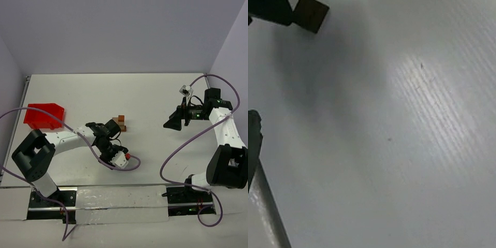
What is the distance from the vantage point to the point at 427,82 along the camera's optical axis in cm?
34.6

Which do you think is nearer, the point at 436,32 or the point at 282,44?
the point at 436,32

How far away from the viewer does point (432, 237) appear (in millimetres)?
332

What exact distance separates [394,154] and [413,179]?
1.07 inches

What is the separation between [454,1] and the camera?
0.340m

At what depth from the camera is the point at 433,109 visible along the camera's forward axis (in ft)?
1.121

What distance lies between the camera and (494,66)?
31.7cm

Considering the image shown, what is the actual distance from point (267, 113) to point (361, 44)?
0.127m

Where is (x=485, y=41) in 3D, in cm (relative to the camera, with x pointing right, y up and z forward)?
(8.9, 6.5, 32.2)

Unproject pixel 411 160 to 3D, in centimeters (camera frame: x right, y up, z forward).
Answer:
(3.3, -2.9, 34.8)

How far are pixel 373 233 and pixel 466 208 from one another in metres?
0.085

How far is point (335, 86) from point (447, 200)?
0.147 meters

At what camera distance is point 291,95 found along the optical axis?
0.426m

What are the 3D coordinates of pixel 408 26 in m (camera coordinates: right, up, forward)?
(0.032, 0.085, 0.361)

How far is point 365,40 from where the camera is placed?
1.262 ft

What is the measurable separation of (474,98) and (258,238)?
24.7cm

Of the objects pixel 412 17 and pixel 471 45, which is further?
pixel 412 17

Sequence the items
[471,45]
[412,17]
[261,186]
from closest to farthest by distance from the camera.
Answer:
[471,45]
[412,17]
[261,186]

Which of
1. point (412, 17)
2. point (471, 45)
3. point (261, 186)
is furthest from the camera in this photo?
point (261, 186)

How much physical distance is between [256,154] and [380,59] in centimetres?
23.6

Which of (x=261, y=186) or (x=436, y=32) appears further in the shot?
(x=261, y=186)

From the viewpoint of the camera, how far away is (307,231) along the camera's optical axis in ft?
1.306

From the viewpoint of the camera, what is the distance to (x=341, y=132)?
38.9 centimetres
